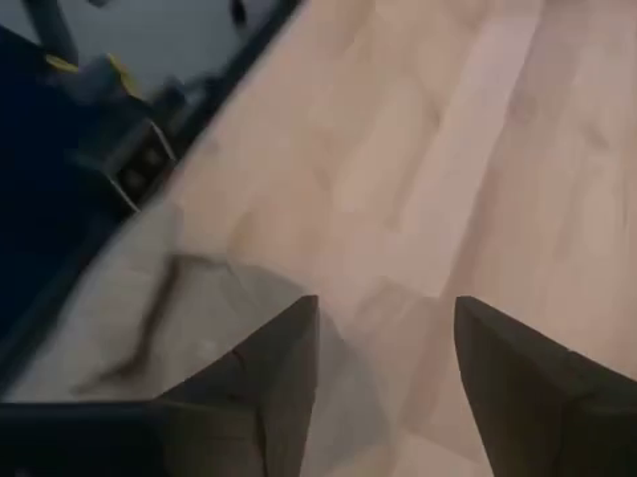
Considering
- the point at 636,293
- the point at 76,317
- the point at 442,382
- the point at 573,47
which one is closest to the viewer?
the point at 76,317

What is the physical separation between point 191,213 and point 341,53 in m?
0.181

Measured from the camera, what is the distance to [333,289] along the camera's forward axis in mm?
264

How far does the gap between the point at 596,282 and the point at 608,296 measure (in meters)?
0.011

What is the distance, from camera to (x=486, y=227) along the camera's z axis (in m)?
0.287

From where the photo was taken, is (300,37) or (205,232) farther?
(300,37)

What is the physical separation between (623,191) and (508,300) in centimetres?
13.7

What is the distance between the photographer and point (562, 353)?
0.234 feet

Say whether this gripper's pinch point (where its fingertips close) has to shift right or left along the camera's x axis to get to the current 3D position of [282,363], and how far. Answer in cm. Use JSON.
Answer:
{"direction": "left", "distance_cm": 2.5}

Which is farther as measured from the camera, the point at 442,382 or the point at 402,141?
the point at 402,141

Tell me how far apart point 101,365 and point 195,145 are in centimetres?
16.5

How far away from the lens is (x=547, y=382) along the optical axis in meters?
0.063

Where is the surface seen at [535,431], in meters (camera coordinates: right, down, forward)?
(0.035, 0.032, 0.067)

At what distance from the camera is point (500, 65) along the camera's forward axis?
0.353m

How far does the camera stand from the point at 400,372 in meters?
0.244

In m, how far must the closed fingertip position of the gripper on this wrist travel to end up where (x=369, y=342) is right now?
0.149

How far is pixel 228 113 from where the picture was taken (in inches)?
12.52

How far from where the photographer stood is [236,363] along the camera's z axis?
0.070 metres

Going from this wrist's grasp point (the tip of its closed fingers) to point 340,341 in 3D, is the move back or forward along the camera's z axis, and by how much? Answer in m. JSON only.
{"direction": "forward", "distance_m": 0.143}

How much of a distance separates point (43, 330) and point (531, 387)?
25.9 centimetres

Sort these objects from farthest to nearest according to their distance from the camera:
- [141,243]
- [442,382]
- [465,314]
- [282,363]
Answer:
[442,382] > [141,243] > [465,314] > [282,363]

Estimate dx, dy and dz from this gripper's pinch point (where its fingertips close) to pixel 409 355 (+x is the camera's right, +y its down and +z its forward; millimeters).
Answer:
(34, 50, 140)

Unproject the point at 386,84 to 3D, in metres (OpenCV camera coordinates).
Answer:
(0.055, -0.122, 0.337)

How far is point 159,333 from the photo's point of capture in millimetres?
203

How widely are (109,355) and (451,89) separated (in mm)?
300

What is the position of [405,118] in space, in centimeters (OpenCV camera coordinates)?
(6.7, -9.1, 32.3)

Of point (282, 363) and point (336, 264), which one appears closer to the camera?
point (282, 363)
